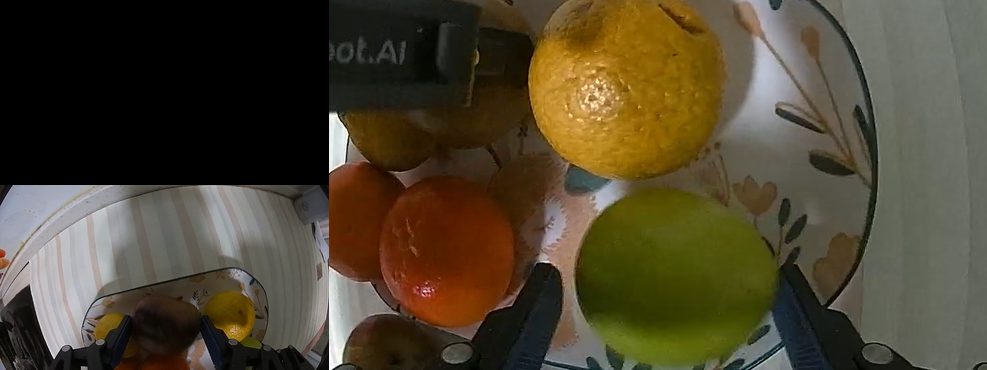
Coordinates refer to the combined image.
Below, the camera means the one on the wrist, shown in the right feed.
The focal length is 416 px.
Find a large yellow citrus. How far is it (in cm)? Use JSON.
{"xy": [628, 79], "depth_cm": 9.9}
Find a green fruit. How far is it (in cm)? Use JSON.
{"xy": [675, 273], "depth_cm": 9.4}
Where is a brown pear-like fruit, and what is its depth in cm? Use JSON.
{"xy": [390, 344], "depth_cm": 16.8}
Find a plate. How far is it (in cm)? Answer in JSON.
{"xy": [803, 113], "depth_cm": 13.4}
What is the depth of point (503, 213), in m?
0.159
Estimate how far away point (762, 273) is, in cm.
9.7
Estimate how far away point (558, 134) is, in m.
0.111
